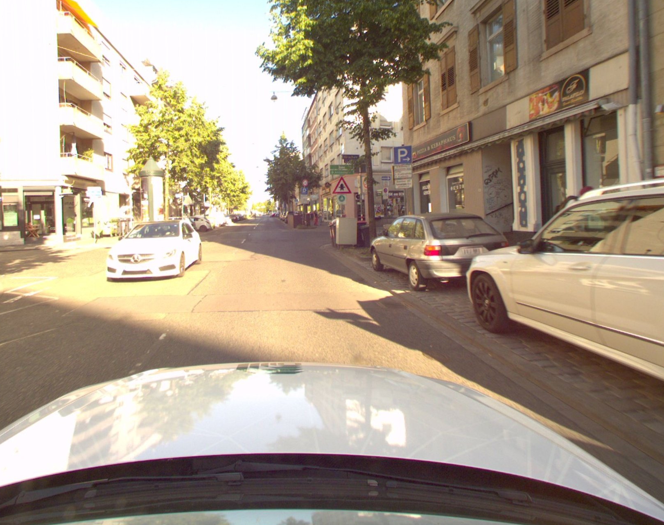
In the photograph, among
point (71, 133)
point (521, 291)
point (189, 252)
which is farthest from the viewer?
point (71, 133)

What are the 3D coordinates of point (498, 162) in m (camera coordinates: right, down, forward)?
(5.11, -3.19, 13.42)

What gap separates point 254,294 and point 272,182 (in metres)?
54.9

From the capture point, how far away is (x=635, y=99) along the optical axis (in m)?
8.16

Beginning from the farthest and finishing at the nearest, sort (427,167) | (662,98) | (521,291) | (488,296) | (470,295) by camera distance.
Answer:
(427,167) → (662,98) → (470,295) → (488,296) → (521,291)

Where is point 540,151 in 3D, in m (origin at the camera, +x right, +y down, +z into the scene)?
(5.29, -2.90, 11.19)

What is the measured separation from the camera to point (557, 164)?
35.5 feet

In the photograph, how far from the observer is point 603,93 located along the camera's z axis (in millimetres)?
8696

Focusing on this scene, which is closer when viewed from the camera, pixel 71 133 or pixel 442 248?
pixel 442 248

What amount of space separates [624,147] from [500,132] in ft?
12.4

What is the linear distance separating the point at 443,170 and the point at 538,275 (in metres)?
12.8

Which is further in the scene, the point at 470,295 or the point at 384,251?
the point at 384,251

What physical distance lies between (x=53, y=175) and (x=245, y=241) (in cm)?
1228

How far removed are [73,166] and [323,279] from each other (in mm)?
20006

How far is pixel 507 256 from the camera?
4.91 metres

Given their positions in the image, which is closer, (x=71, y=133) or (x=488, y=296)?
(x=488, y=296)

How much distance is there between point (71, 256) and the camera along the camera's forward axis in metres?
14.8

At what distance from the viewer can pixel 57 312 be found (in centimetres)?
600

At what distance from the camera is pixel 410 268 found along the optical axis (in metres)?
8.13

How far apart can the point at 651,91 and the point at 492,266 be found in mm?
5611

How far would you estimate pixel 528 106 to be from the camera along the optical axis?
1089cm

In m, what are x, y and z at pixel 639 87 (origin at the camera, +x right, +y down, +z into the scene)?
(5.54, -3.23, 8.07)

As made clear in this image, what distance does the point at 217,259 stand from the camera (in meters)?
13.4
